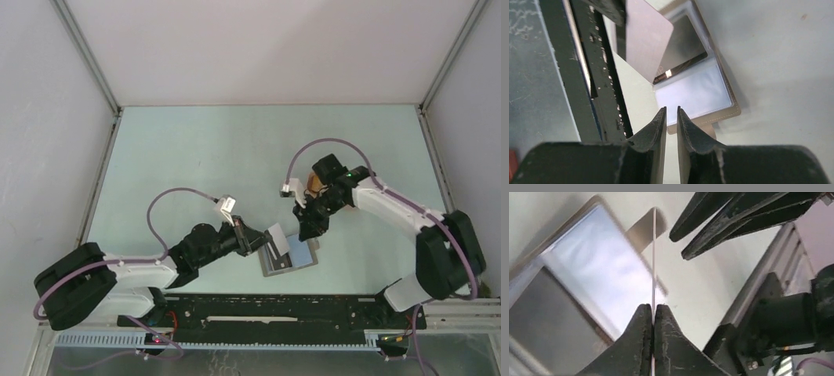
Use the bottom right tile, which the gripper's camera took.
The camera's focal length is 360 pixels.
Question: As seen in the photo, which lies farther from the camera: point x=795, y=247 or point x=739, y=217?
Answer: Point x=795, y=247 is the farther one.

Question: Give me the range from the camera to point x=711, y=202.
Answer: Its depth is about 201mm.

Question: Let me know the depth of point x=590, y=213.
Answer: The depth is 264mm.

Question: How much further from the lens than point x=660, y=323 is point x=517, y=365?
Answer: About 72mm.

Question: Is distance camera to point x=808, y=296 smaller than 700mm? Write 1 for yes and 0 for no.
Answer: 1

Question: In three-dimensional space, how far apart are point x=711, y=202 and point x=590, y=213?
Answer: Just about 104mm.

